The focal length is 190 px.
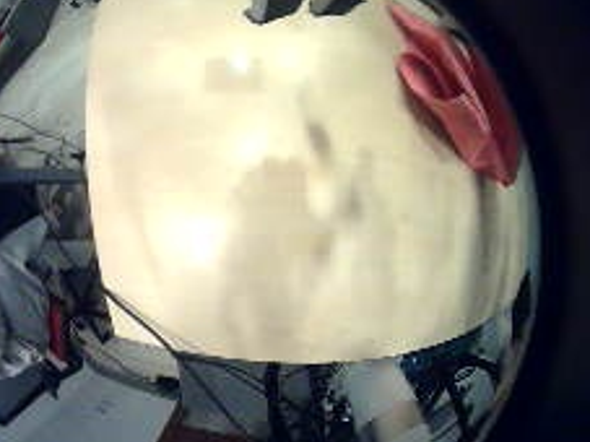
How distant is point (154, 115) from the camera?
0.173m

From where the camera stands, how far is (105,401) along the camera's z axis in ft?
1.839

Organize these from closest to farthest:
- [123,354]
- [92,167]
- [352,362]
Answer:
[92,167] → [352,362] → [123,354]

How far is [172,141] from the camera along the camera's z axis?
0.180 meters

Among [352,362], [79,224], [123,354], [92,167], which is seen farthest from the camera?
[123,354]

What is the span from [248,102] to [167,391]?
178.4cm

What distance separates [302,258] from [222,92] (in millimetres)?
198

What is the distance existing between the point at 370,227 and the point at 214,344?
0.235 m

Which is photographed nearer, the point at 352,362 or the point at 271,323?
the point at 271,323

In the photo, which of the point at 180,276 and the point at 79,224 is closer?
the point at 180,276

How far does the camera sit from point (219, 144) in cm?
19.0

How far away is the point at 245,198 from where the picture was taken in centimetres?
20.0

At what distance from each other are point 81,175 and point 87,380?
5.681ft

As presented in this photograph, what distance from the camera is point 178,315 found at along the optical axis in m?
0.198

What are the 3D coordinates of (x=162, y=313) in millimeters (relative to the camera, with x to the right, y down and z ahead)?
(-162, 124, 194)

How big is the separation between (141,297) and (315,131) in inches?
11.55

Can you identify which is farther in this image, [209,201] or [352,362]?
[352,362]

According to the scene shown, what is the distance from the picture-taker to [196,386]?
378 millimetres

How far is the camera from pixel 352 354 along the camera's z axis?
244 mm

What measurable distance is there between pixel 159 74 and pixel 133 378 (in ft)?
6.603

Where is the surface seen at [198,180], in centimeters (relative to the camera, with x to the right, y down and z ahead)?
(-9.7, -4.6, 18.9)

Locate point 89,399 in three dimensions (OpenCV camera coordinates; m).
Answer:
(-1.310, 1.390, 0.484)

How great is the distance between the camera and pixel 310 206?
0.213 m
